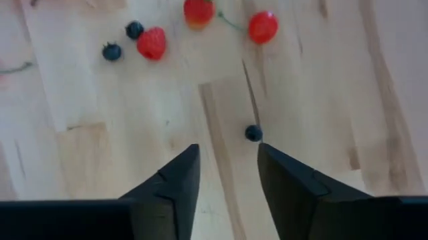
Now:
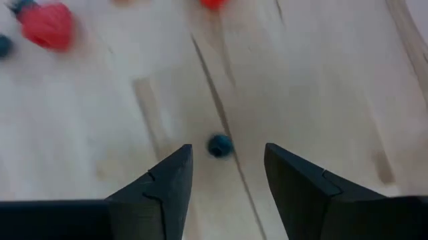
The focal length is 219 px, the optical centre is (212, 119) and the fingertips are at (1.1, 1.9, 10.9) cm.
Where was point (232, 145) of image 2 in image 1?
[261, 133]
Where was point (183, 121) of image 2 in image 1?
[230, 114]
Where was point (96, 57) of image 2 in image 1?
[177, 66]
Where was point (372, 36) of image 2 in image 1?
[358, 70]
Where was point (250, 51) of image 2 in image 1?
[279, 73]
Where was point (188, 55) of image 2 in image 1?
[238, 71]
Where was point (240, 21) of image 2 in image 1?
[274, 52]
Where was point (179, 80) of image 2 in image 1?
[230, 87]
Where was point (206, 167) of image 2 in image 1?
[244, 147]
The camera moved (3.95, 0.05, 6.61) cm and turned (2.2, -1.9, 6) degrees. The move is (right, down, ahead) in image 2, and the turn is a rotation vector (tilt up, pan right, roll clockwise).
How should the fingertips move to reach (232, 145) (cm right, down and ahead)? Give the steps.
In image 1: (261, 133)
Lens distortion: small
Corrected for the turn = (261, 133) rotated by (-2.2, 1.9, -6) degrees = (270, 136)
Disparity in x = 270 - 232 = 38 px
Pixels from centre = 270 - 212 = 58 px
Depth = (focal length * move right - pixels from centre * move ahead) / disparity = (219 * 3.95 - 58 * 6.61) / 38 = (865.05 - 383.38) / 38 = 481.67 / 38 = 12.7 cm
Right of the camera = (x - centre x) * depth / focal length = (232 - 212) * 12.7 / 219 = 1.2 cm
Down from the camera = (y - centre y) * depth / focal length = (145 - 119) * 12.7 / 219 = 1.5 cm
From the fingertips = (right, down, depth) - fingertips = (1.2, 1.5, 12.7) - (1.1, 1.9, 10.9) = (0.1, -0.4, 1.8) cm
If I closed now, would that point be between the fingertips? no
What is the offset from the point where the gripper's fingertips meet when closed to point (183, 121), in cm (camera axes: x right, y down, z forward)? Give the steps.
In image 1: (230, 114)
Lens distortion: small
Corrected for the turn = (230, 114) rotated by (-2.2, 1.9, -6) degrees = (237, 120)
Disparity in x = 237 - 183 = 54 px
Pixels from centre = 237 - 212 = 25 px
Depth = (focal length * move right - pixels from centre * move ahead) / disparity = (219 * 3.95 - 25 * 6.61) / 54 = (865.05 - 165.25) / 54 = 699.8 / 54 = 13.0 cm
Right of the camera = (x - centre x) * depth / focal length = (183 - 212) * 13.0 / 219 = -1.7 cm
Down from the camera = (y - centre y) * depth / focal length = (121 - 119) * 13.0 / 219 = 0.1 cm
From the fingertips = (right, down, depth) - fingertips = (-1.7, 0.1, 13.0) - (1.1, 1.9, 10.9) = (-2.8, -1.8, 2.1) cm
If I closed now, would that point be between the fingertips? no
